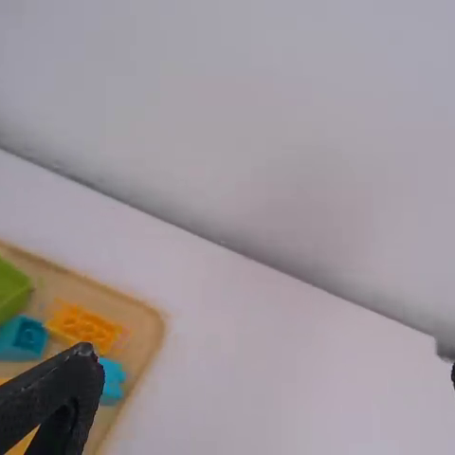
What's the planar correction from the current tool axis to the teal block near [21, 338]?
In gripper coordinates, pointing the fingers straight at the teal block near [21, 338] calls for a shift of 23 cm to the left and 16 cm down.
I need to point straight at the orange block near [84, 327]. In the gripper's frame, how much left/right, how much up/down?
It's 19 cm to the left and 17 cm down in the gripper's frame.
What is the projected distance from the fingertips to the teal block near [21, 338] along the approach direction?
18 cm forward.
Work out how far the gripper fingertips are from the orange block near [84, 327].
approx 33 cm
